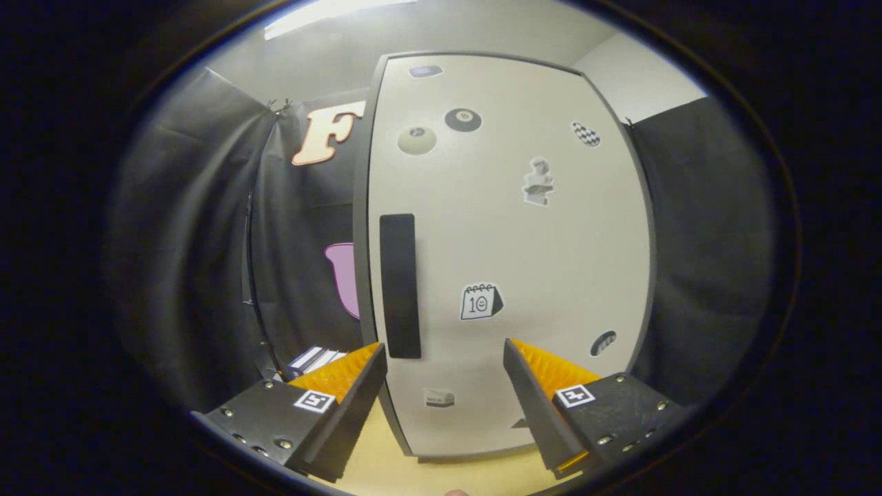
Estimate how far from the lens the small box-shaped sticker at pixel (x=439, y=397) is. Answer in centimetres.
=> Approx. 22.7 cm.
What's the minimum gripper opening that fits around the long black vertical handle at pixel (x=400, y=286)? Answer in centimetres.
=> Approx. 3.2 cm.
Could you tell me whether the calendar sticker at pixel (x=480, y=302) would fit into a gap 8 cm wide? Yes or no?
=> Yes.
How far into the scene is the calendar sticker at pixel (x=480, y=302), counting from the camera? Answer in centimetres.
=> Approx. 21.7 cm.
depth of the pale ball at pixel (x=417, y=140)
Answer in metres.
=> Approx. 0.210 m.
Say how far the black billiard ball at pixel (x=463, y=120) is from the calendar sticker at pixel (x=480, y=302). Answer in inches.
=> Approx. 9.0 in.
